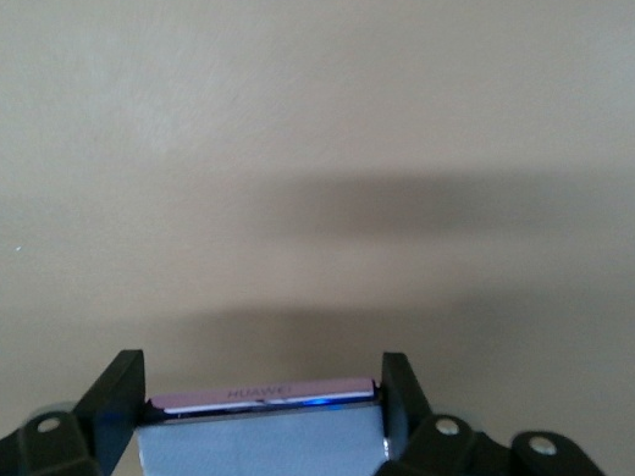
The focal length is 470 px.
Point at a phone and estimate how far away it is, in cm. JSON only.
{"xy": [293, 435], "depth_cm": 13.7}
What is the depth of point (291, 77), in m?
0.217
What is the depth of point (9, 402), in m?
0.240
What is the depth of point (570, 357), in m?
0.231
